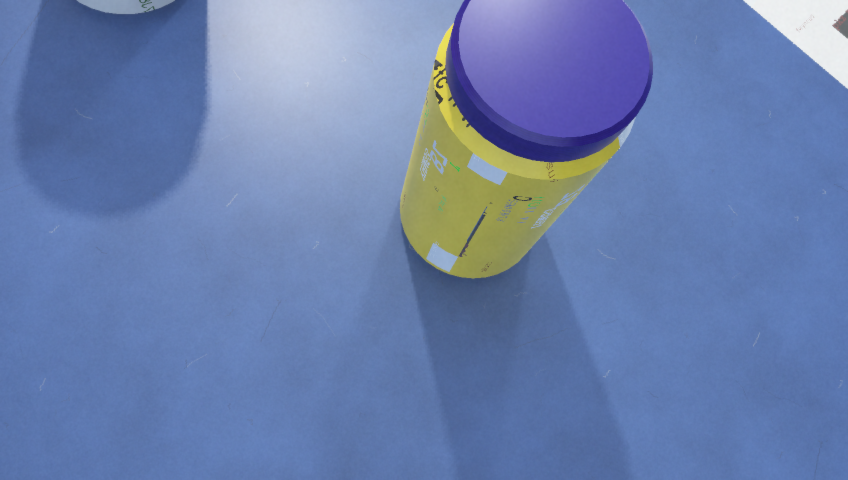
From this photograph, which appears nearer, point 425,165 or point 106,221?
point 425,165

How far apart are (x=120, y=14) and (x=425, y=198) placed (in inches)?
7.77

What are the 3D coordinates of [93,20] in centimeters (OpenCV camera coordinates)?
(-16.4, -10.9, 35.9)

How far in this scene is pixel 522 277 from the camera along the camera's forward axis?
0.345 m

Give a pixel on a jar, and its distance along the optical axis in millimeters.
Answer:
[519,125], 204 millimeters

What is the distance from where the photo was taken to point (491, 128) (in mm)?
209

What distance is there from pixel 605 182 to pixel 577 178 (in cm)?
14.5

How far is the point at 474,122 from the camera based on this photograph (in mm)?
214

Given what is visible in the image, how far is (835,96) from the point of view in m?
0.399

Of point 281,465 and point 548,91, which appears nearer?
point 548,91

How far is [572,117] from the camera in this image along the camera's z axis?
0.207m

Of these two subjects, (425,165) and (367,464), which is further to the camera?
(367,464)

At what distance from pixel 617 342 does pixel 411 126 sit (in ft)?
0.476

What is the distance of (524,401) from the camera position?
1.073ft

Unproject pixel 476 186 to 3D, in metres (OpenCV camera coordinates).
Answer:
(0.017, -0.018, 0.240)

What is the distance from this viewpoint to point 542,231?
29.0 centimetres

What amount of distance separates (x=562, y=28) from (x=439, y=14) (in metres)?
0.180

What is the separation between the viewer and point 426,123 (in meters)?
0.248
